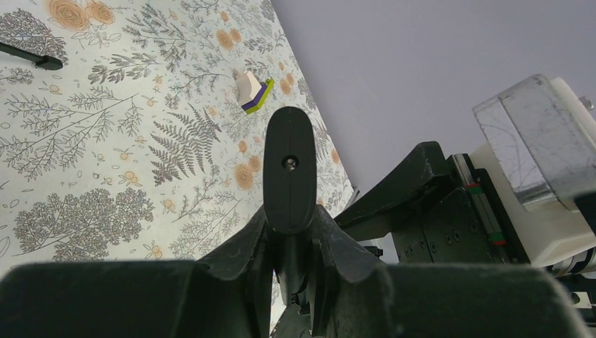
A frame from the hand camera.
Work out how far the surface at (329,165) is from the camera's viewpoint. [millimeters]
799

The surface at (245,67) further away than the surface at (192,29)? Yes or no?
Yes.

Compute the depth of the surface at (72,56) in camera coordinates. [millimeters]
343

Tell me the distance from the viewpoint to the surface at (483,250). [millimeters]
137

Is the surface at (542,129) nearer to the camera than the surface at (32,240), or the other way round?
surface at (542,129)

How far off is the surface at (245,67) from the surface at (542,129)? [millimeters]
576

